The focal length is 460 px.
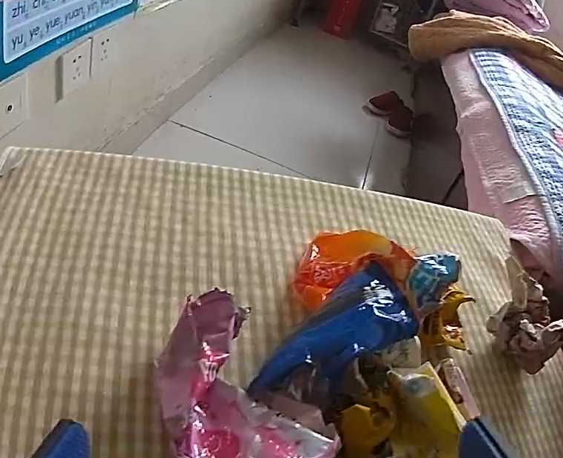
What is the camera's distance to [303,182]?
457mm

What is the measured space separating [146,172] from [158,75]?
0.811 m

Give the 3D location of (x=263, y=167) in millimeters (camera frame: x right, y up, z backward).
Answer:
(-50, 168, -1241)

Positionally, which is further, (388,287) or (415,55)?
(415,55)

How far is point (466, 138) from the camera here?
86.0 cm

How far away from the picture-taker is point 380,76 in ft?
6.681

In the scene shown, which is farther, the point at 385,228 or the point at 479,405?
the point at 385,228

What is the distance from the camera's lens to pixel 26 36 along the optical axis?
55.6 cm

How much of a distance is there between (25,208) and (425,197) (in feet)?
3.131

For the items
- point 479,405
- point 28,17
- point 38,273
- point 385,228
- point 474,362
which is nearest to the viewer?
point 38,273

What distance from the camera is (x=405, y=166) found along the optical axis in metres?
1.483

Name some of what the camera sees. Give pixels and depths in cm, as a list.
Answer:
- blue bag (339, 333): 25.6 cm
- pink foil bag (228, 422): 22.5 cm

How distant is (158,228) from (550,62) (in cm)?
146.6

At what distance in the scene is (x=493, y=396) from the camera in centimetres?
33.6

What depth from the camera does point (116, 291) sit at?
30.4 cm

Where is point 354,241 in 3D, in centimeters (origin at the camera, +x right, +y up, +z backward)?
(5.8, -0.9, -36.1)

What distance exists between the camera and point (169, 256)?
1.115ft

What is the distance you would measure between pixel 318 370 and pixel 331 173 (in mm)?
1111
